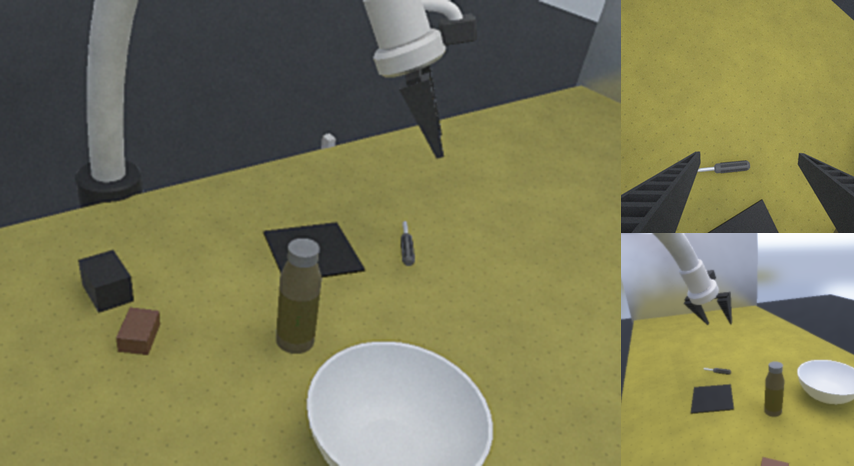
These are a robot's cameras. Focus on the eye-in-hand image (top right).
- closer to viewer the spot at pixel 651,6 vs the screwdriver at 728,167: The screwdriver at 728,167.
- the spot at pixel 821,178 range from camera: 8.2 centimeters.
- 3D distance between the spot at pixel 817,73 and the spot at pixel 685,124: 29.1 centimeters.
- depth order the spot at pixel 758,53 vs the spot at pixel 642,108 - farther: The spot at pixel 758,53.
- 3D distance between the spot at pixel 642,108 and the screwdriver at 728,167: 17.6 centimeters.
- direct distance the spot at pixel 821,178–the spot at pixel 845,42: 42.1 centimeters.
- distance the spot at pixel 758,53 to the spot at pixel 651,6: 24.1 centimeters.
- nearest to cam (the spot at pixel 817,73|the spot at pixel 685,124): The spot at pixel 685,124.
